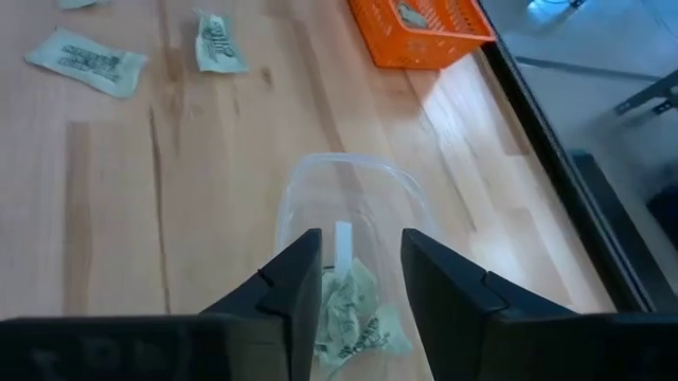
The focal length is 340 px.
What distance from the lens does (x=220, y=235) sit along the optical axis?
0.672 feet

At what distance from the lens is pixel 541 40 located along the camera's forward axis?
2.44 m

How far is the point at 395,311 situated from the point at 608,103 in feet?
9.65

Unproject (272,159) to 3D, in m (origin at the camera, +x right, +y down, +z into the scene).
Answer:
(-0.045, -0.020, 0.241)

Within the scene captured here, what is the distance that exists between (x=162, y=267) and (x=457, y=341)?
16.5 cm

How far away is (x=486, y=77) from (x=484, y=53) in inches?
1.61

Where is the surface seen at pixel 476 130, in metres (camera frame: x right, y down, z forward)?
(0.137, -0.057, 0.342)

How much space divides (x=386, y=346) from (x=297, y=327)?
15.4 centimetres

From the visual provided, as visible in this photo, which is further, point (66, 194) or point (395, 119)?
point (395, 119)

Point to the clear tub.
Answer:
(344, 216)

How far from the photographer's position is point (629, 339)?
1.44 inches

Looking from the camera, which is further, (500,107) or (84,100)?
(500,107)

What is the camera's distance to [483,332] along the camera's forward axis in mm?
64

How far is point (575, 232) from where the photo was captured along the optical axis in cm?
33.1

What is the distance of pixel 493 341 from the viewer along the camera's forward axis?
0.06 m

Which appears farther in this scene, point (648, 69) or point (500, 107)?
point (648, 69)

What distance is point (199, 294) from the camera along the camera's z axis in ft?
0.61

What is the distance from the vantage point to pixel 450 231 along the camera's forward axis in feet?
0.90
